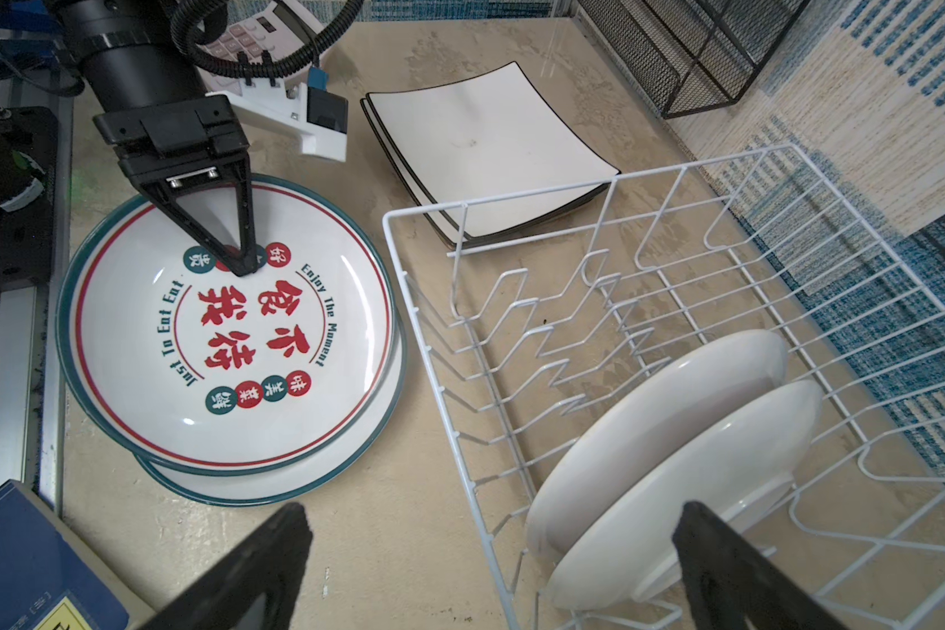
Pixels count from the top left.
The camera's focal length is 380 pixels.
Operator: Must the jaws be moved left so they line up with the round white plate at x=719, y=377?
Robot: no
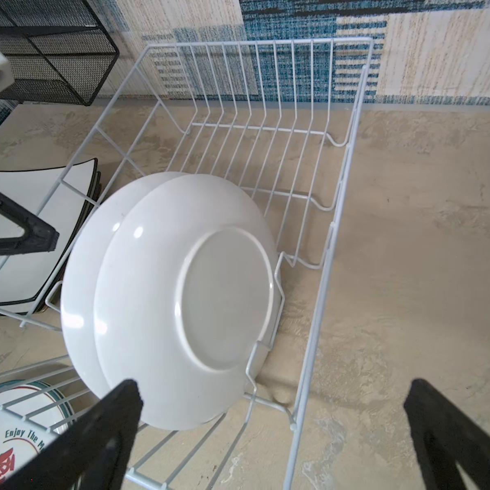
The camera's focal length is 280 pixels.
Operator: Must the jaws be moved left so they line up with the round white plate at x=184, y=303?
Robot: yes
